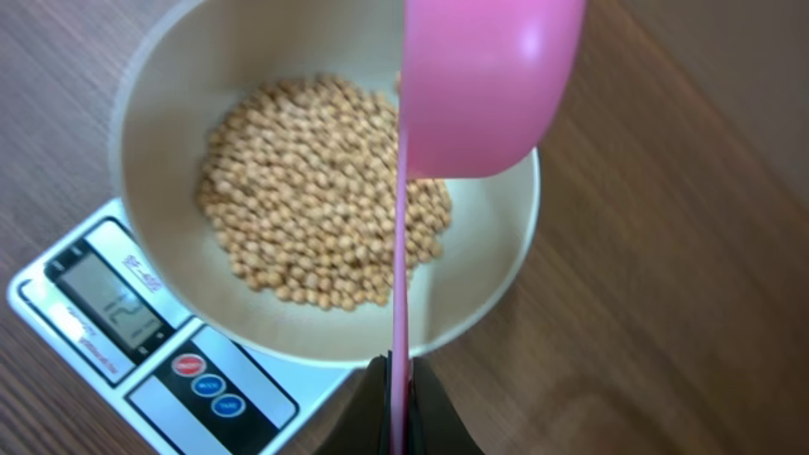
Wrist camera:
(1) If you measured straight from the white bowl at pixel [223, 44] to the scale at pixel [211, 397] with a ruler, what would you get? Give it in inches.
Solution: 6.7 in.
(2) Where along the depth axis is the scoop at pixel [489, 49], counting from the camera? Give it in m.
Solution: 0.095 m.
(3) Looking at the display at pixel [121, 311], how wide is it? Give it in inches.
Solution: 0.8 in.
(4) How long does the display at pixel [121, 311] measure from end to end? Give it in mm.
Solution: 51 mm.
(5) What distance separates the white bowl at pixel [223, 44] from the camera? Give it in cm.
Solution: 18.0 cm.
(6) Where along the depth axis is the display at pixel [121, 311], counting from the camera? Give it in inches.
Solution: 8.0 in.
